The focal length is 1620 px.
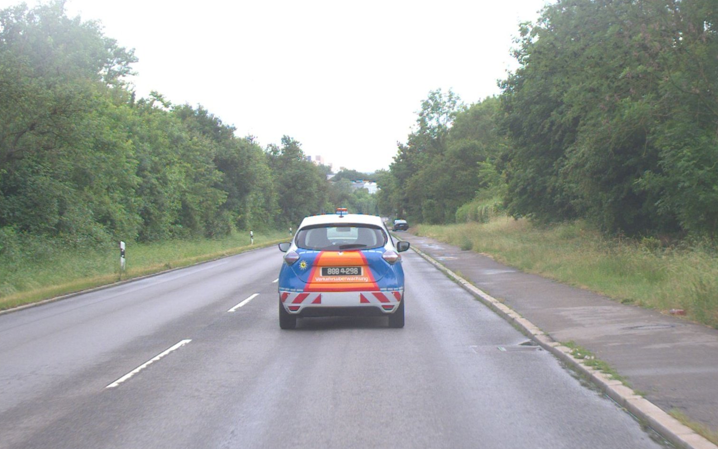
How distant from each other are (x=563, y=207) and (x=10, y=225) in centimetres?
2364

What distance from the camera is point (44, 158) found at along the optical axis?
54763mm

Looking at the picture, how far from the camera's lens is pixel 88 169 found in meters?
57.3

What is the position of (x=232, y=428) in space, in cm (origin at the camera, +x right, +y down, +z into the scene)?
(-89, 143, 1140)

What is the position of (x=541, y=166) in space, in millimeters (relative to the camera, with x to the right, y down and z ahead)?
(7476, -2340, 66565)

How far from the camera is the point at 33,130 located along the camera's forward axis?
49907mm

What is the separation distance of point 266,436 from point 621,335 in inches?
336

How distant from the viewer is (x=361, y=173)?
20.8 m

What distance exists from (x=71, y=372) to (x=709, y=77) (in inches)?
977

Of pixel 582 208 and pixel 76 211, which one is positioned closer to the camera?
pixel 76 211

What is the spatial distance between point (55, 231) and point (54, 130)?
6945 mm

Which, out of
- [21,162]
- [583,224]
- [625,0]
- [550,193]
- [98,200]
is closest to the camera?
[625,0]

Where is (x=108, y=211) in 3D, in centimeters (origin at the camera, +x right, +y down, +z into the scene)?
(-1054, -53, 6804)

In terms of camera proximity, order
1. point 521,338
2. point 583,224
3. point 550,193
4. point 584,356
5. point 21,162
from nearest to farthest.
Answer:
1. point 584,356
2. point 521,338
3. point 21,162
4. point 583,224
5. point 550,193

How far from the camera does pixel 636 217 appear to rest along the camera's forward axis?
5213 centimetres

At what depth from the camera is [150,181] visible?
76320 mm

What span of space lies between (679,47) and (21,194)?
77.2 feet

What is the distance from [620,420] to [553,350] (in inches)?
252

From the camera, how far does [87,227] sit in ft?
190

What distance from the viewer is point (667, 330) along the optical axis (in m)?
18.8

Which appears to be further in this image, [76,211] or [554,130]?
[554,130]

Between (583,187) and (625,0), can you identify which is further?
(583,187)

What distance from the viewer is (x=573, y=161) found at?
205 feet
